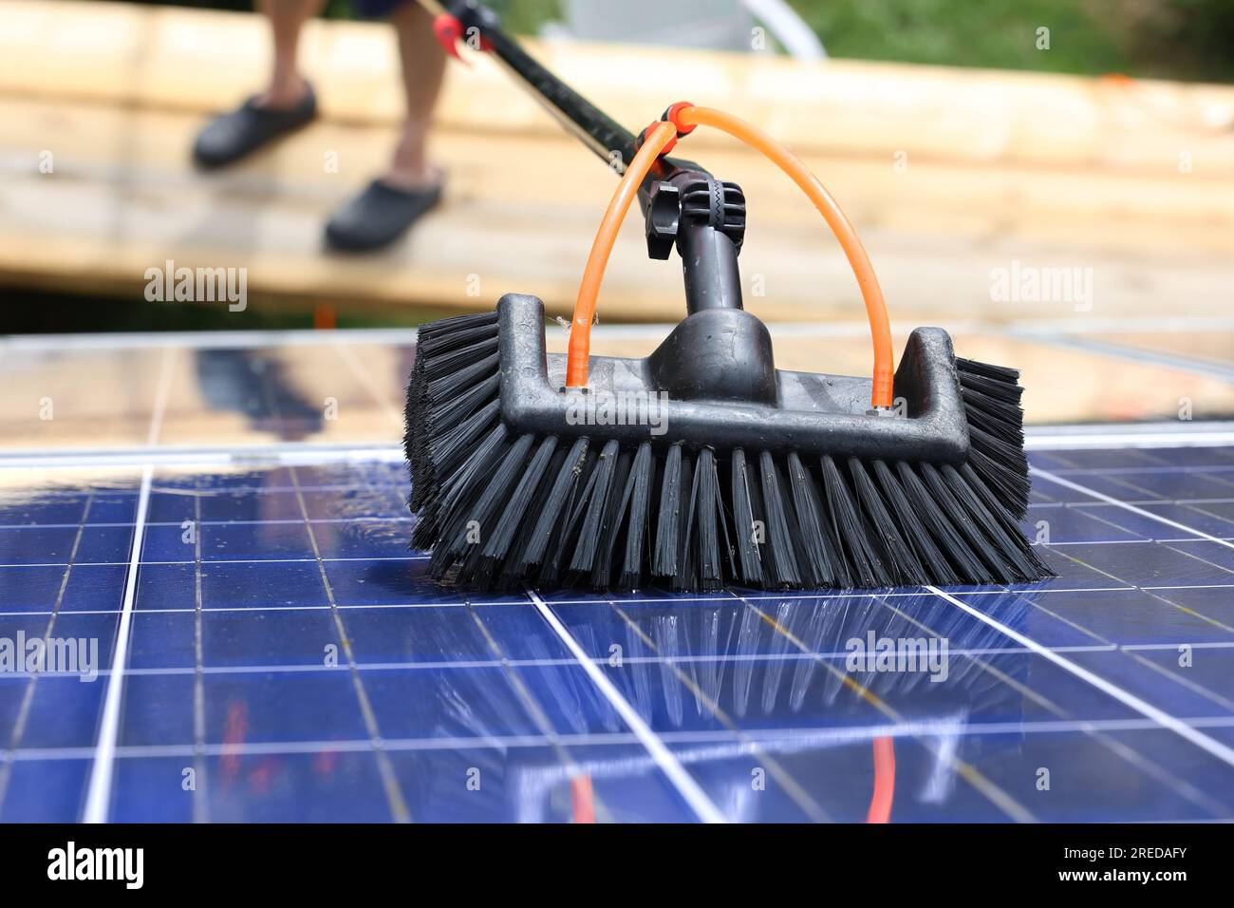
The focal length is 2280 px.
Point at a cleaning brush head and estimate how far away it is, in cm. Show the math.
Position in the image: (711, 463)
Edge pixels: (405, 447), (1027, 482)
Size in pixels = sqrt((1027 - 405)**2 + (482 - 447)**2) = 623 px
True size ~ 26.9 cm
Depth = focal length * true size / size in pixels = 2280 * 26.9 / 623 = 98.4 cm
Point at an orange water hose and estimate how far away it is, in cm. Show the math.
Position in the image: (800, 178)
Edge pixels: (605, 213), (876, 277)
Size in pixels = sqrt((876 - 605)**2 + (277 - 213)**2) = 278 px
True size ~ 12.4 cm
Depth = focal length * true size / size in pixels = 2280 * 12.4 / 278 = 101.7 cm
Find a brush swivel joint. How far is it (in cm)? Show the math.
Position in the image: (712, 294)
Edge pixels: (687, 171), (724, 398)
Size in pixels = sqrt((724 - 687)**2 + (398 - 171)**2) = 230 px
True size ~ 10.1 cm
Depth = focal length * true size / size in pixels = 2280 * 10.1 / 230 = 100.1 cm
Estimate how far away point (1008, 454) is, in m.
1.040
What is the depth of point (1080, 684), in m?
0.858
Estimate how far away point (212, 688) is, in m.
0.833
